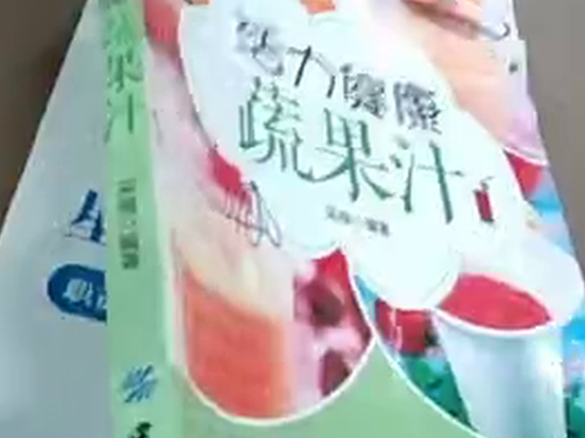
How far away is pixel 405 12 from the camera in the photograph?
32.2cm

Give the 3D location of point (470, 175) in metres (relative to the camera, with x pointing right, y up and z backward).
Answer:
(0.055, 0.014, -0.280)

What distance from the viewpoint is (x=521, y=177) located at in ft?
0.976

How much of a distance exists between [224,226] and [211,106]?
0.035 metres

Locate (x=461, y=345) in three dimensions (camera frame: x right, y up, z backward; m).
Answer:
(0.043, -0.033, -0.228)

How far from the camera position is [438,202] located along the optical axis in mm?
261

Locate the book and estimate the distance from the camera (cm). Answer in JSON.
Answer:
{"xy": [347, 287], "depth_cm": 21.5}

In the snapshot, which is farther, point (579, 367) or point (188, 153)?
point (579, 367)

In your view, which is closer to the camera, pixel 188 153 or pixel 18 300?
pixel 188 153

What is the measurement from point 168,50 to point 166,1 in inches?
0.69

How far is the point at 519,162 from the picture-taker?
30.3 centimetres

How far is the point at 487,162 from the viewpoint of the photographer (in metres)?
0.291

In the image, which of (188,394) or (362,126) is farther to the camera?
(362,126)

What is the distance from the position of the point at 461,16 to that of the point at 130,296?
23.5 centimetres

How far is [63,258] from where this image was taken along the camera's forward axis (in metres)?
0.253

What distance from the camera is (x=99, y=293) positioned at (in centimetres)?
25.0

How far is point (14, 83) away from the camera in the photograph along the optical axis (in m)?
0.334

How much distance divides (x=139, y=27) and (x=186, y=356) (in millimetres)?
77
